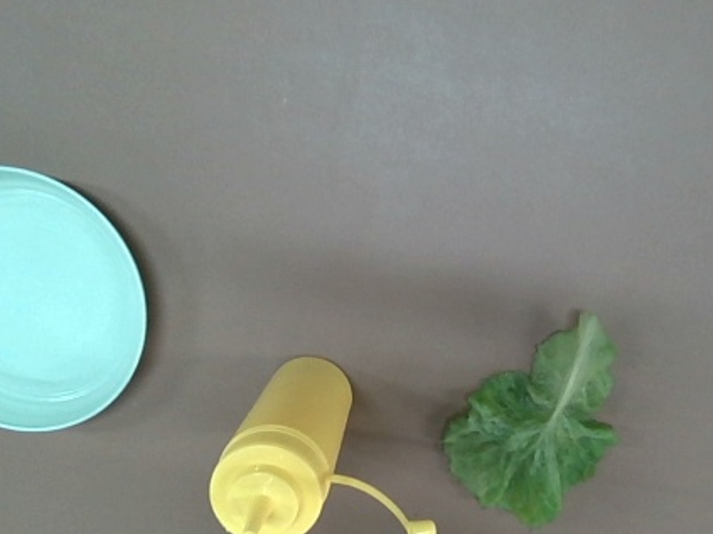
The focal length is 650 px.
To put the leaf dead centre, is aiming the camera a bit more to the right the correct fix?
yes

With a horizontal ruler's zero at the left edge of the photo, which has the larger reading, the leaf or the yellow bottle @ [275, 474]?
the leaf

